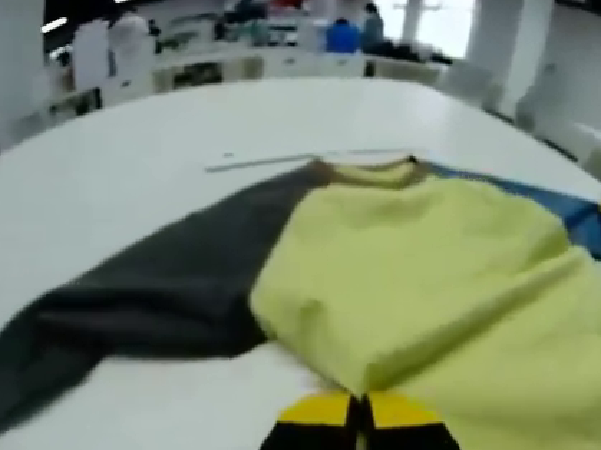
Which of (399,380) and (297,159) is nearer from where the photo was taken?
(399,380)

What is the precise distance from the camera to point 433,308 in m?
0.145

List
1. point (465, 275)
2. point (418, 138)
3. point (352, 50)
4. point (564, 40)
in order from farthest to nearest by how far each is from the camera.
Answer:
point (564, 40) → point (352, 50) → point (418, 138) → point (465, 275)

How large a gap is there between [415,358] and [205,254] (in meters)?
0.151

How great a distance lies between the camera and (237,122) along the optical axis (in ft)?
1.552

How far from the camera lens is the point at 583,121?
2.589m

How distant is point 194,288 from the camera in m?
0.180

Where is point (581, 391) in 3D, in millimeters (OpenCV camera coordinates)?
(152, 89, 94)

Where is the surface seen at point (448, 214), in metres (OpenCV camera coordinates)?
(0.127, -0.012, 0.244)

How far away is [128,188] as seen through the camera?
306 millimetres

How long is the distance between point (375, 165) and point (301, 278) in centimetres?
20.2

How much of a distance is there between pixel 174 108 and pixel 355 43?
210.9cm

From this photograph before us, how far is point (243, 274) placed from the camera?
0.628 ft

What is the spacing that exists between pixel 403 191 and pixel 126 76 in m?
2.096

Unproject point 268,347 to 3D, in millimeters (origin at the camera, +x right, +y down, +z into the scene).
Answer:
(-19, 64, 154)

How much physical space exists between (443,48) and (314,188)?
17.839ft

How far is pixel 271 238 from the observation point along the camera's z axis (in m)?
0.221

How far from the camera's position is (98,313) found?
6.12 inches

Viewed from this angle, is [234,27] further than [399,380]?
Yes

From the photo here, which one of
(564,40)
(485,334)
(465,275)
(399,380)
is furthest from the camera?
(564,40)

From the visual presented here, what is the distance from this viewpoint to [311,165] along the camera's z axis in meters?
0.312

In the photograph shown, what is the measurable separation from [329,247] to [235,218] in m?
0.082

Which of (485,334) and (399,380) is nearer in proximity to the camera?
(399,380)
